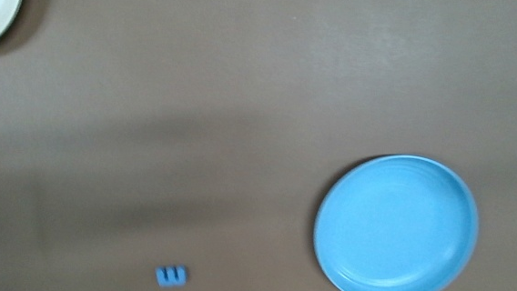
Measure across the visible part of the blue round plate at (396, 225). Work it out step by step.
Actual size ~ 20.0 cm
Edges: (314, 230), (477, 230)
Size in the image = 477 - 314 = 163 px
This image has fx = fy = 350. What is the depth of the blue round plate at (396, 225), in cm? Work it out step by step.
Depth = focal length * actual size / size in the image = 350 * 20.0 / 163 = 42.9 cm
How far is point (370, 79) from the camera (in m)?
0.40
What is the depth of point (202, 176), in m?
0.43
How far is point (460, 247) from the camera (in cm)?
44.2
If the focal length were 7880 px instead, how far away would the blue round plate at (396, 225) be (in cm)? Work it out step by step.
Depth = focal length * actual size / size in the image = 7880 * 20.0 / 163 = 966.9 cm
